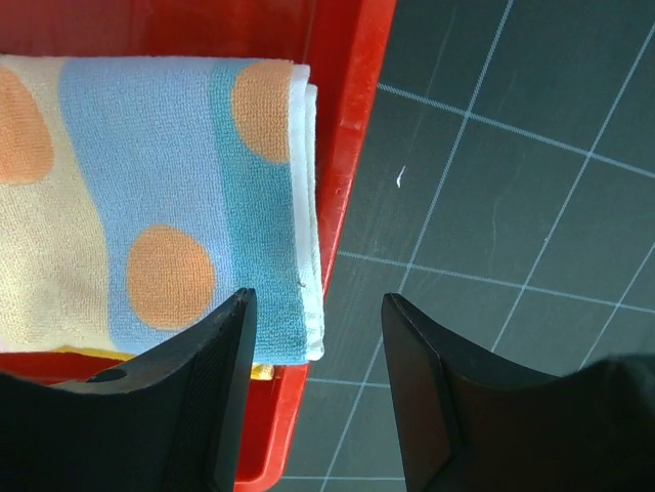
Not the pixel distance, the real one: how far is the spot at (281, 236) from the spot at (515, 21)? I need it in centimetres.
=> 20.0 cm
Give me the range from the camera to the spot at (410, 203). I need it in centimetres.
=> 27.1 cm
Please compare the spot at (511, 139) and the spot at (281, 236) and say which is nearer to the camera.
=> the spot at (281, 236)
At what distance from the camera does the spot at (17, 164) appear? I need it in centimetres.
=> 16.2 cm
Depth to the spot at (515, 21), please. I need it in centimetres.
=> 23.7 cm
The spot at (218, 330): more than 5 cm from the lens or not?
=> yes
